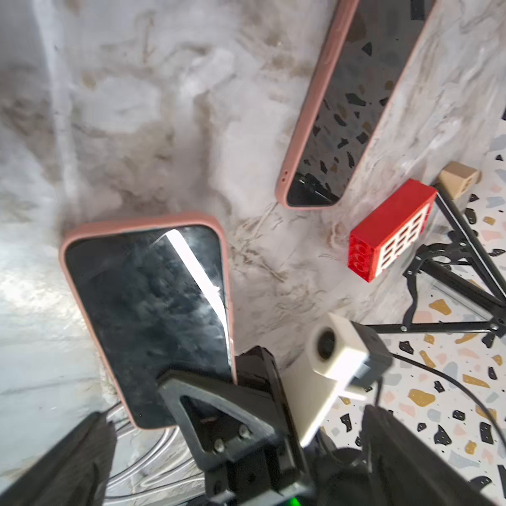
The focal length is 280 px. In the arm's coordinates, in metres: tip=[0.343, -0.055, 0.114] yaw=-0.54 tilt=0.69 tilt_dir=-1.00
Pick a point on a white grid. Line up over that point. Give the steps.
White grid: at (410, 230)
Where the gripper would land: (153, 292)
Error right in the picture ~ 0.281 m
Error up in the picture ~ -0.090 m (measured in the arm's xy plane; from this camera angle, the point appears above the landing spot)
Picture right, in the arm's axes = (cos(yaw), sin(yaw)) = (cos(-0.54), sin(-0.54)) = (0.858, -0.514)
Picture up, in the arm's axes = (-sin(yaw), cos(yaw)) = (0.514, 0.858)
Move = error right * picture right + error up * picture up = 0.281 * (0.858, -0.514) + (-0.090) * (0.514, 0.858) = (0.195, -0.222) m
Target = tip + move = (0.343, -0.055) + (0.195, -0.222) = (0.538, -0.277) m
Length of the move = sqrt(0.195**2 + (-0.222)**2) = 0.295 m
Lined up to begin with (within 0.02 m)? 0.295 >= 0.02, so no
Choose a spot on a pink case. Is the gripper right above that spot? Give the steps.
Pink case: at (143, 225)
Where the gripper would land: (153, 292)
Error right in the picture ~ 0.005 m (measured in the arm's xy plane; from this camera angle, the point appears left of the landing spot)
Error up in the picture ~ 0.031 m
Picture right, in the arm's axes = (cos(yaw), sin(yaw)) = (cos(-0.54), sin(-0.54)) = (0.858, -0.514)
Picture up, in the arm's axes = (-sin(yaw), cos(yaw)) = (0.514, 0.858)
Move = error right * picture right + error up * picture up = 0.005 * (0.858, -0.514) + 0.031 * (0.514, 0.858) = (0.020, 0.024) m
Target = tip + move = (0.343, -0.055) + (0.020, 0.024) = (0.363, -0.031) m
Length of the move = sqrt(0.020**2 + 0.024**2) = 0.031 m
Lined up (within 0.02 m)? 0.031 >= 0.02, so no
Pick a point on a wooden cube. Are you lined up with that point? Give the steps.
Wooden cube: at (458, 178)
Where the gripper would land: (153, 292)
Error right in the picture ~ 0.390 m
Error up in the picture ~ -0.068 m (measured in the arm's xy plane; from this camera angle, the point appears above the landing spot)
Picture right, in the arm's axes = (cos(yaw), sin(yaw)) = (cos(-0.54), sin(-0.54)) = (0.858, -0.514)
Picture up, in the arm's axes = (-sin(yaw), cos(yaw)) = (0.514, 0.858)
Move = error right * picture right + error up * picture up = 0.390 * (0.858, -0.514) + (-0.068) * (0.514, 0.858) = (0.300, -0.259) m
Target = tip + move = (0.343, -0.055) + (0.300, -0.259) = (0.643, -0.314) m
Length of the move = sqrt(0.300**2 + (-0.259)**2) = 0.396 m
Lined up (within 0.02 m)? 0.396 >= 0.02, so no
